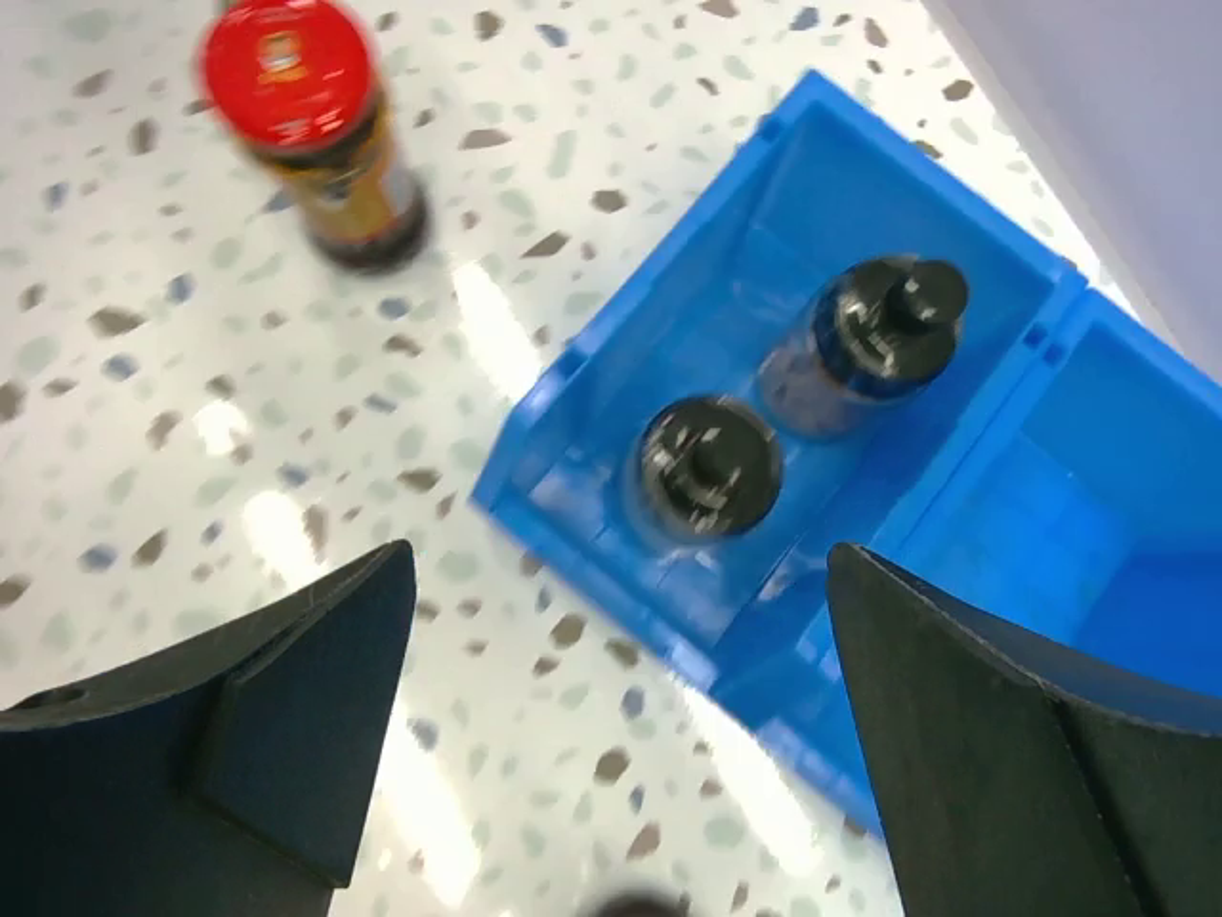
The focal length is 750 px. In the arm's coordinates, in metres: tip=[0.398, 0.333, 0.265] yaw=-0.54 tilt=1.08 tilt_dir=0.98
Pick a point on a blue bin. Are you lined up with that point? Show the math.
Blue bin: pixel (961, 486)
Spot straight below the gripper: (583, 595)
Error right in the picture ≈ 0.149 m
Error up in the picture ≈ 0.040 m
Picture right, in the arm's axes = (cos(yaw), sin(yaw)) = (cos(-0.54), sin(-0.54)) = (0.858, -0.514)
Picture up, in the arm's axes = (-sin(yaw), cos(yaw)) = (0.514, 0.858)
Move = error right × picture right + error up × picture up = 0.149 × (0.858, -0.514) + 0.040 × (0.514, 0.858) = (0.148, -0.042) m
New position = tip + move = (0.398, 0.333) + (0.148, -0.042) = (0.546, 0.291) m
Length of the move = √(0.148² + (-0.042)²) = 0.154 m
Lined up (within 0.02 m)? 0.154 ≥ 0.02, so no
